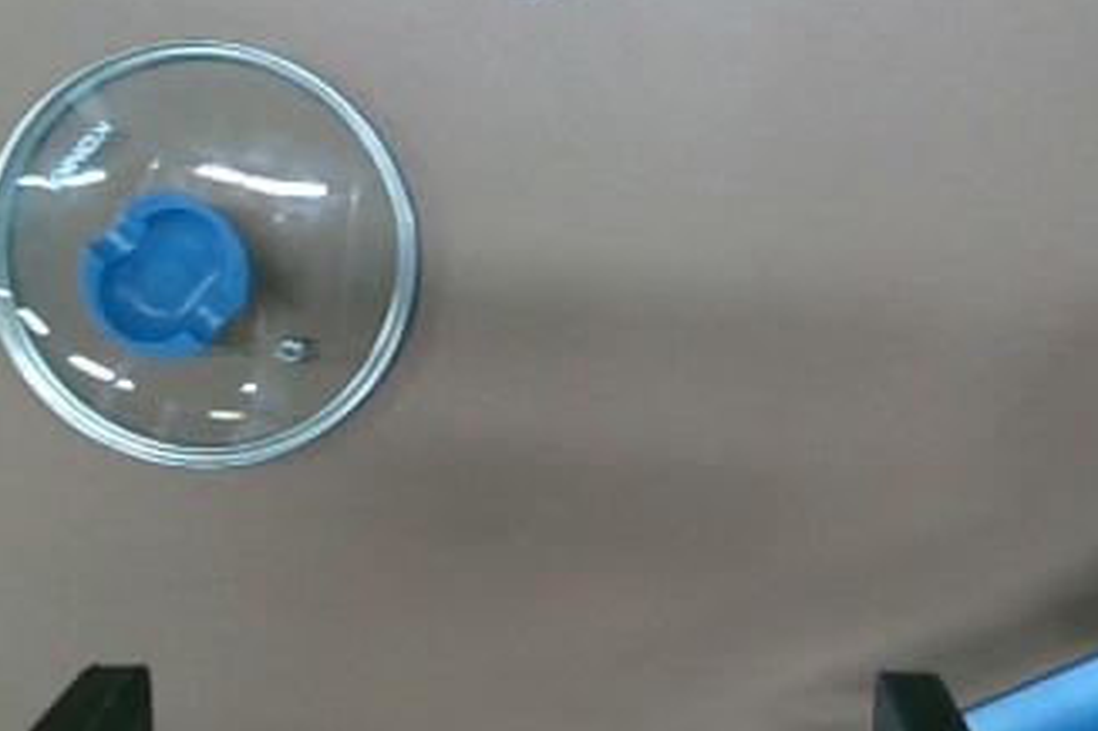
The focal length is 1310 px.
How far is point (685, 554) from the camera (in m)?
0.539
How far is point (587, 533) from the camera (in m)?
0.538
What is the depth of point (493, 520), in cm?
53.7
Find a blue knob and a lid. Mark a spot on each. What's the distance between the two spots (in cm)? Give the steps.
Blue knob: pixel (166, 277), depth ≈ 47.5 cm
Lid: pixel (197, 213), depth ≈ 46.9 cm
Offset across the image ≈ 2.7 cm
Depth offset = 47.5 − 46.9 = 0.6 cm
Straight-line distance = √(offset across the image² + depth offset²) = √(2.7² + 0.6²) = 2.8 cm
